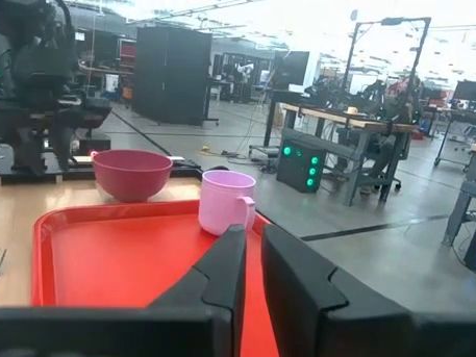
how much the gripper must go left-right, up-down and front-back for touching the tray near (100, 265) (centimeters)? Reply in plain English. That's 16.3 centimetres left, 19.1 centimetres down and 26.8 centimetres forward.
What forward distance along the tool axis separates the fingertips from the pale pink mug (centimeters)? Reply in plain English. 39.8 centimetres along the approach axis.
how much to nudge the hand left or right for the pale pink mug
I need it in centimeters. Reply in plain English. 0.8 centimetres left.
